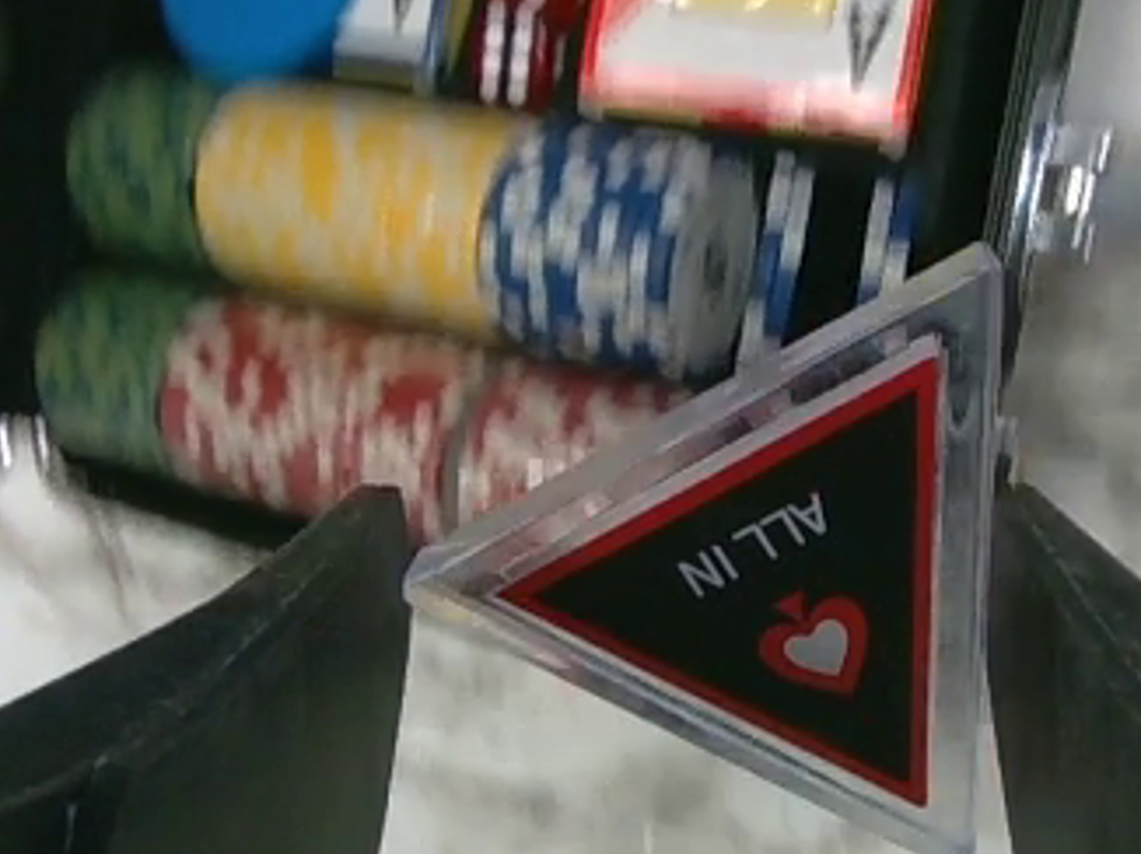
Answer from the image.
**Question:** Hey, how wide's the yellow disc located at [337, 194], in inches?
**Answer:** Just about 1.6 inches.

